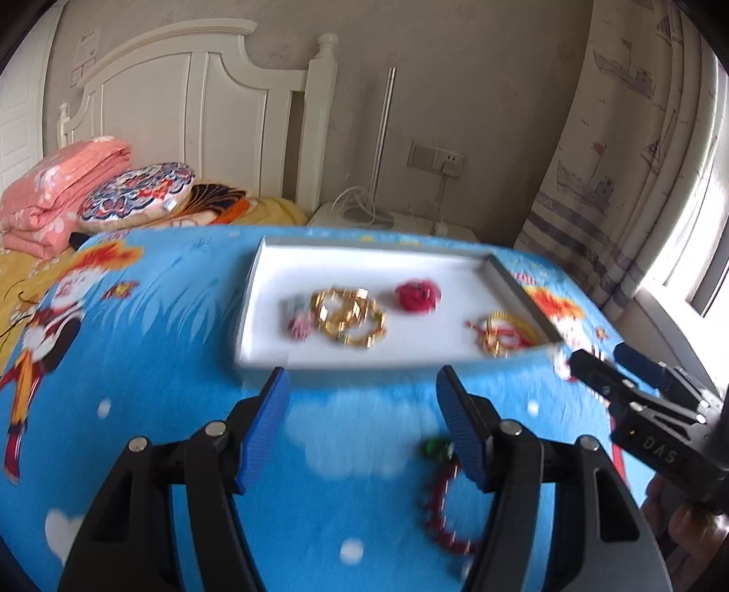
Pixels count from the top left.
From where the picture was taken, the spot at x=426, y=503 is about 0.13 meters away.
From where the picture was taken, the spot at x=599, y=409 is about 0.20 meters away.
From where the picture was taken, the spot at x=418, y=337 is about 0.25 meters away.
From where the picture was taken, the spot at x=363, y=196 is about 0.81 meters away.
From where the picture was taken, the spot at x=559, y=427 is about 0.19 meters away.
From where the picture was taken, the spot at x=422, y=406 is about 0.19 meters away.
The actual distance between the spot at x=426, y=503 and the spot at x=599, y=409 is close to 0.21 meters.
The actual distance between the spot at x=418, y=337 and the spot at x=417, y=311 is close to 0.03 meters.
